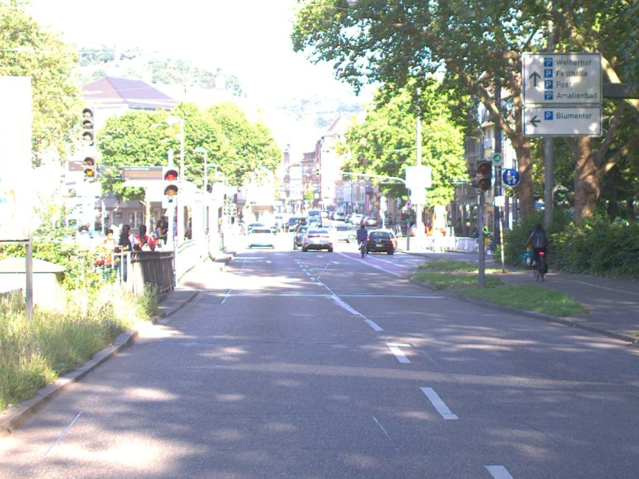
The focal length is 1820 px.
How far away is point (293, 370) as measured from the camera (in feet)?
63.5

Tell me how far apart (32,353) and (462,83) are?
54.2m

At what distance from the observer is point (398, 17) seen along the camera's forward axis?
61851 millimetres

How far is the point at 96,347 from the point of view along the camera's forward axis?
19830 mm

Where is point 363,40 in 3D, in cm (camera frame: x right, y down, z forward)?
(155, -692, 6378)

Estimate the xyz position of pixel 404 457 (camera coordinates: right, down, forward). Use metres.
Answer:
(0.57, 1.45, 12.17)

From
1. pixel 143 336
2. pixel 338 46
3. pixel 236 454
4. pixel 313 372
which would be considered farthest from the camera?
pixel 338 46

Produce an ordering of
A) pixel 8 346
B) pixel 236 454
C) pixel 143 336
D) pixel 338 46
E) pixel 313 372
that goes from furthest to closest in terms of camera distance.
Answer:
pixel 338 46 → pixel 143 336 → pixel 313 372 → pixel 8 346 → pixel 236 454

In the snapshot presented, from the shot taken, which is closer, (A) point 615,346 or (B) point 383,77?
(A) point 615,346

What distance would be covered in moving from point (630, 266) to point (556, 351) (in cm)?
2921

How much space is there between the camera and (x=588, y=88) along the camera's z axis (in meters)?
42.1

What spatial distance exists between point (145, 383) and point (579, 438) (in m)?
5.59

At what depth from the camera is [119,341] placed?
2172 centimetres

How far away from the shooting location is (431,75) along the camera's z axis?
66.5 metres

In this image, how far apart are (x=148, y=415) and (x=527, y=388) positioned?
14.9 feet

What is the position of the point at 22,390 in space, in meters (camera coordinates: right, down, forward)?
(-2.42, 1.22, 14.83)

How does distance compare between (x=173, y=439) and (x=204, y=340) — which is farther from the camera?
(x=204, y=340)

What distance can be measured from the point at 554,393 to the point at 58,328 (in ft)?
18.9

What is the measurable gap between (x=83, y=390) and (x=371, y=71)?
4777 cm

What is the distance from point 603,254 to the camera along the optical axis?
54691 mm

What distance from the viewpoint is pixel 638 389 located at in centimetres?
1802

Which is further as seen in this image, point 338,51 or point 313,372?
point 338,51

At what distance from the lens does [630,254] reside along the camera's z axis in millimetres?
51161
